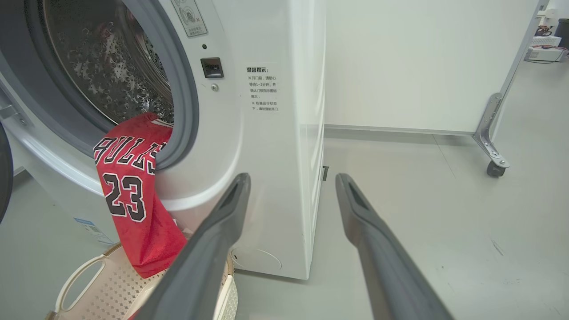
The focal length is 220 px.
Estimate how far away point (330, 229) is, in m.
0.61
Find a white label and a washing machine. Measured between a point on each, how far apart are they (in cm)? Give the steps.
White label: pixel (263, 77), depth ≈ 21.7 cm
Washing machine: pixel (208, 62), depth ≈ 23.6 cm
Offset in the image plane ≈ 6.8 cm
Depth offset = 23.6 - 21.7 = 1.9 cm
Straight-line distance = √(offset in the image plane² + depth offset²) = √(6.8² + 1.9²) = 7.1 cm
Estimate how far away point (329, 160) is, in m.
0.86
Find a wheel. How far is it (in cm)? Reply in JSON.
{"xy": [494, 170], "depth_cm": 69.1}
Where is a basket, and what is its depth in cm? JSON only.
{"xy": [117, 291], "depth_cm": 44.4}
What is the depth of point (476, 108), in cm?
73.7
